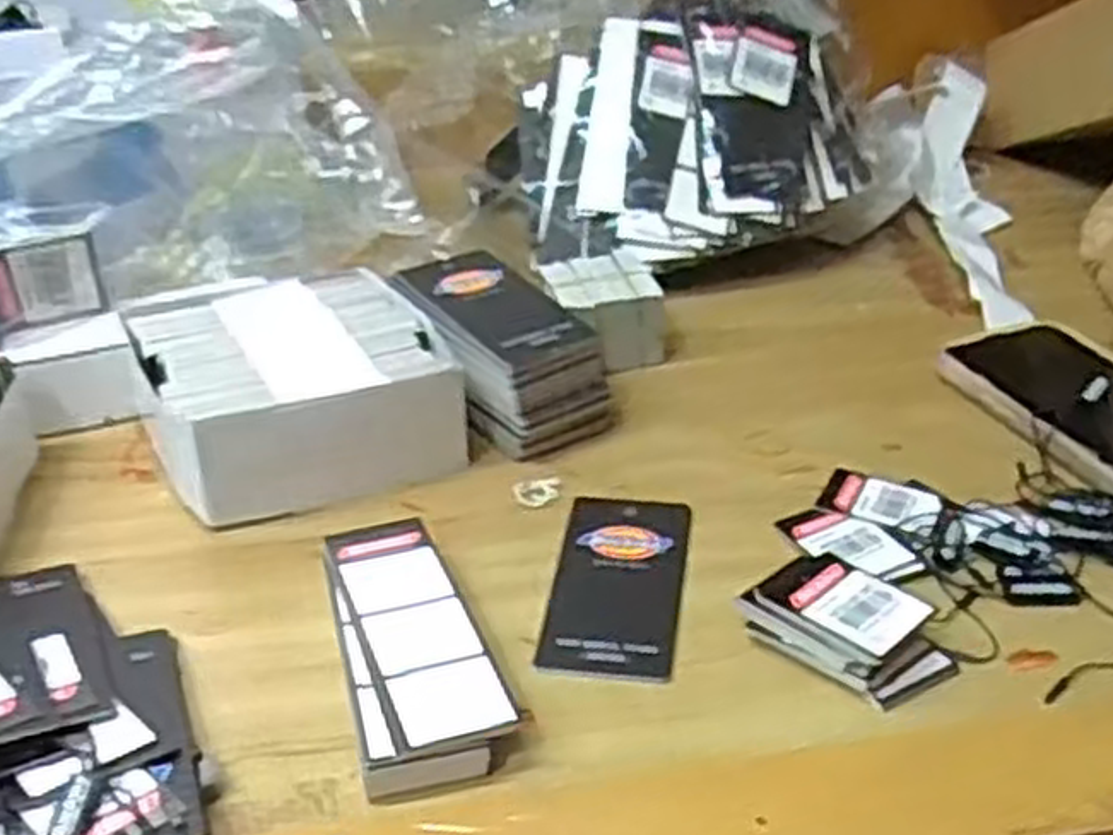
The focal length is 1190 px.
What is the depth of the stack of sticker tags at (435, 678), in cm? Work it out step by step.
Endpoints: (398, 522), (449, 787)
True size ≈ 9.4 cm
Size in the image = √((449 - 398)² + (787 - 522)²) = 270 px
Distance = focal length · true size / size in the image = 1190 · 9.4 / 270 = 41.4 cm
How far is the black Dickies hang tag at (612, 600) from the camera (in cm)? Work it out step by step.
Endpoints: (626, 500), (601, 677)
True size ≈ 6.9 cm
Size in the image = √((626 - 601)² + (677 - 500)²) = 179 px
Distance = focal length · true size / size in the image = 1190 · 6.9 / 179 = 45.9 cm
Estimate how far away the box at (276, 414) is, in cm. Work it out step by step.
Endpoints: (144, 425), (454, 360)
True size ≈ 14.0 cm
Size in the image = √((454 - 144)² + (425 - 360)²) = 317 px
Distance = focal length · true size / size in the image = 1190 · 14.0 / 317 = 52.6 cm
